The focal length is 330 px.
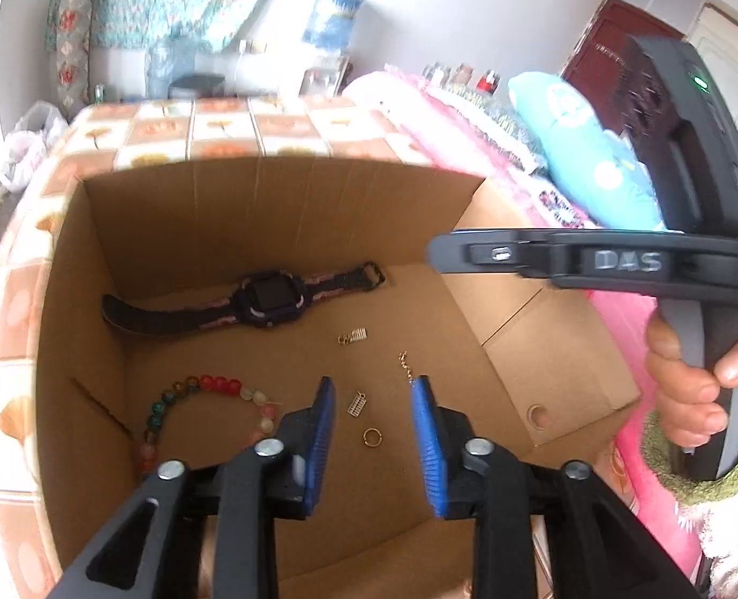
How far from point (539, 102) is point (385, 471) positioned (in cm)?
74.8

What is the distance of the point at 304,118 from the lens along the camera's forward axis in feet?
1.545

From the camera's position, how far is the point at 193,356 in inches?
7.73

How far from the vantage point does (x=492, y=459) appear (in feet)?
0.224

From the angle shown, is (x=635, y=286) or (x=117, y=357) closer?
(x=635, y=286)

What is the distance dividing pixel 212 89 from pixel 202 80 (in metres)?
0.127

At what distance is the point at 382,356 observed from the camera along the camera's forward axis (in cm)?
24.9

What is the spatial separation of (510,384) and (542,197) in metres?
0.411

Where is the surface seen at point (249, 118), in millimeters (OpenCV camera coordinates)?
(-185, -280, 429)

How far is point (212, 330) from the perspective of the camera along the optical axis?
21.3cm

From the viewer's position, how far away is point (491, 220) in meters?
0.258

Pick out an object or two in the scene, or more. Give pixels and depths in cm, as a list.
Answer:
- cardboard box [277,201]: 20.1 cm

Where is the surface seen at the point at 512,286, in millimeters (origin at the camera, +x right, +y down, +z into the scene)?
(117, -11, 250)

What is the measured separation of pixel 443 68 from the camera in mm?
1027

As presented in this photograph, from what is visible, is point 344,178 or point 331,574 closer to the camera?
point 331,574

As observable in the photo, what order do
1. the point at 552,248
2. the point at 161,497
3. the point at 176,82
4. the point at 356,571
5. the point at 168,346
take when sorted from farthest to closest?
the point at 176,82, the point at 168,346, the point at 356,571, the point at 552,248, the point at 161,497

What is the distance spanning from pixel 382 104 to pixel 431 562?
26.79 inches

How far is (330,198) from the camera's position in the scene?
21.7cm
